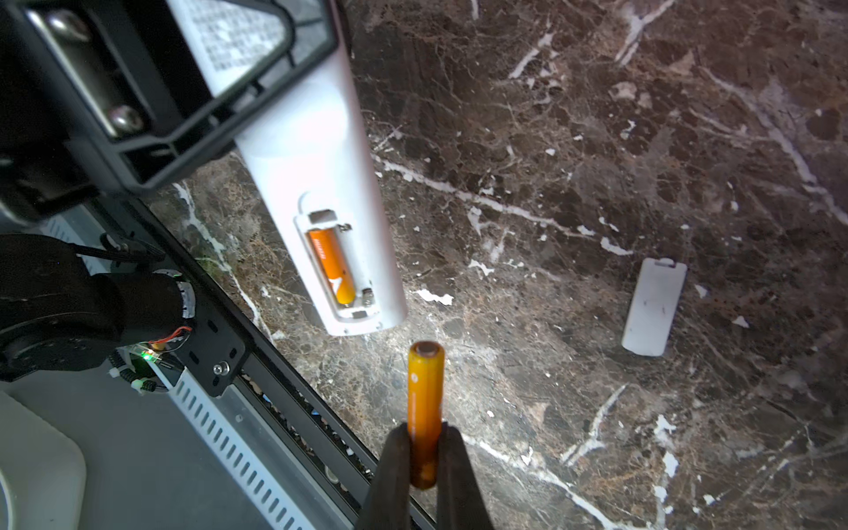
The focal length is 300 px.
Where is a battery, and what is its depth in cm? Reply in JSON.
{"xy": [325, 244], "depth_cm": 13.7}
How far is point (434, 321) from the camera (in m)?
0.25
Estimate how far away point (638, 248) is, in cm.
20.7
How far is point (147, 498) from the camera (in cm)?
33.5
